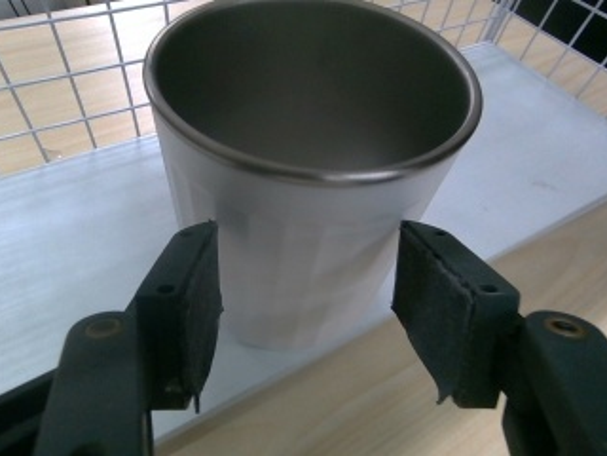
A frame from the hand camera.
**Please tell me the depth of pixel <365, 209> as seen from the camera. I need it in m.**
0.083 m

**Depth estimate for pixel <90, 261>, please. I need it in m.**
0.178 m

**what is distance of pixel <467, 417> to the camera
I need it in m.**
0.178 m

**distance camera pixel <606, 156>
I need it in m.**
0.273 m

